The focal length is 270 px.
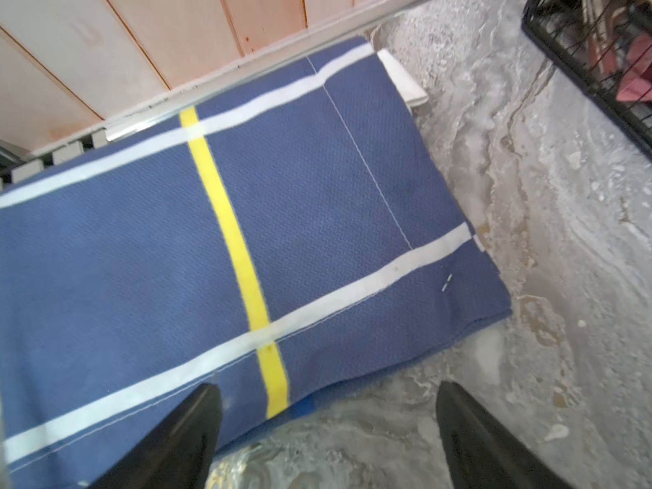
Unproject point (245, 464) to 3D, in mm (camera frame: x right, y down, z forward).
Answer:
(-33, 85, 116)

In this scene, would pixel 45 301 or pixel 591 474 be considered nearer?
pixel 591 474

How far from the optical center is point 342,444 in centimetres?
11.4

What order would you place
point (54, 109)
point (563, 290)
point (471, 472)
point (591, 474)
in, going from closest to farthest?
point (471, 472) → point (591, 474) → point (563, 290) → point (54, 109)

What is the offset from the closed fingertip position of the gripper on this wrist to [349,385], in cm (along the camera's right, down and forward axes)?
(0.6, 0.6, 2.1)

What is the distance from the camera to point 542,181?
142 millimetres

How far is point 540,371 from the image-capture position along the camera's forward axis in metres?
0.115

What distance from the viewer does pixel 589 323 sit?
119 millimetres

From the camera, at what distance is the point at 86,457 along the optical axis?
0.110 metres

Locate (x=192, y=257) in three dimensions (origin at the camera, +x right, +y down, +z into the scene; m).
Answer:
(-0.063, 0.006, 0.133)

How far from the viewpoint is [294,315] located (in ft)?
0.402

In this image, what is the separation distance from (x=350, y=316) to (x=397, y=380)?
0.107ft

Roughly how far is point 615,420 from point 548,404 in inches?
0.99

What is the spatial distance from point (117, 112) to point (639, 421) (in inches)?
14.49

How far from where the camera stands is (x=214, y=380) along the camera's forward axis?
0.382 ft

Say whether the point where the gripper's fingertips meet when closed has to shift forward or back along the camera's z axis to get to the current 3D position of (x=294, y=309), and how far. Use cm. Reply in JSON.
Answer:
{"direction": "forward", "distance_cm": 2.8}

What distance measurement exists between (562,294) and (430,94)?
4.94 inches

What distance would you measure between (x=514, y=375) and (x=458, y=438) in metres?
0.049

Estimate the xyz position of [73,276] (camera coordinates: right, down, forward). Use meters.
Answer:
(-0.116, 0.014, 0.131)

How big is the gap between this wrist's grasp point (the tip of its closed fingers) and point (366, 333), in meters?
0.030

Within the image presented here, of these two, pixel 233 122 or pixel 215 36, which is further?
pixel 215 36

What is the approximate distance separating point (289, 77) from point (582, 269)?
17.7 centimetres

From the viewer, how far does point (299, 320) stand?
12.2cm

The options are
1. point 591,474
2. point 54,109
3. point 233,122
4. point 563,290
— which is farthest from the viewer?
point 54,109

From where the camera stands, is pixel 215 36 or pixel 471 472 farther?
pixel 215 36

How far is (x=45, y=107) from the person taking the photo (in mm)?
213

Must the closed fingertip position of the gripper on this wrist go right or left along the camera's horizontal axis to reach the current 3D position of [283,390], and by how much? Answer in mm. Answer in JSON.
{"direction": "left", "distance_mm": 21}
